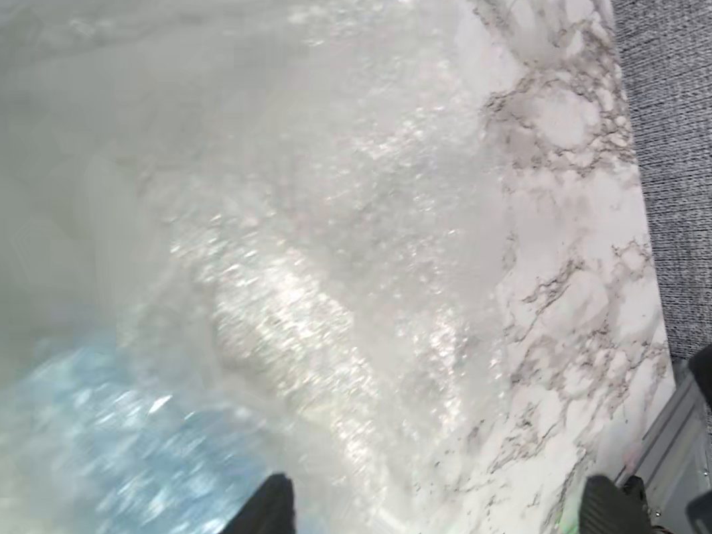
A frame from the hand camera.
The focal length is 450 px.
- I need the actual distance from point (387, 292) to point (671, 396), not the on-screen one. Report lengths in cm. Round it.
- 45 cm.
- what is distance of point (387, 292) to the camera
Report lengths in cm. Round it.
- 27 cm.
- How far off is point (118, 388) from whoever took this picture? Report lengths in cm. Round it.
- 20 cm.
- Please give distance of point (329, 422) from point (118, 388). Report lengths in cm. Round it.
- 10 cm.
- Camera-to-point (625, 309) range? Report lengths in cm. Round it.
- 44 cm.
- Which is nearest the camera out of point (606, 447) and point (671, 396)?
- Point (606, 447).
